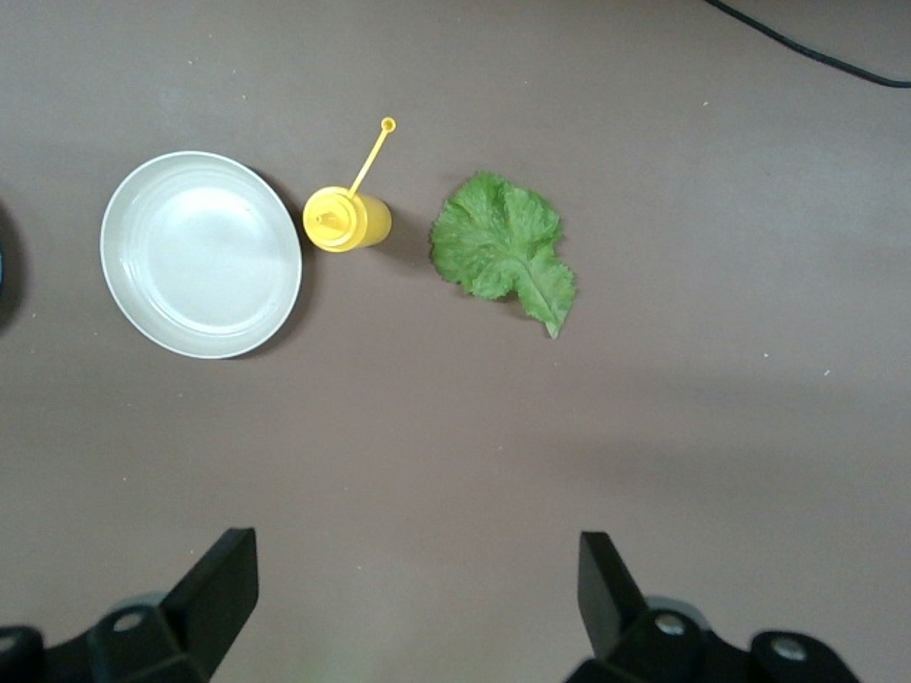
**Question:** If the green lettuce leaf is towed to the left on screen, is it being pulled toward the yellow squeeze bottle near [343, 219]?
A: yes
B: no
**Answer:** A: yes

**Question:** Compared with the green lettuce leaf, which side edge of the frame is the yellow squeeze bottle near [343, 219] farther from, right or left?
A: left
B: right
**Answer:** B: right

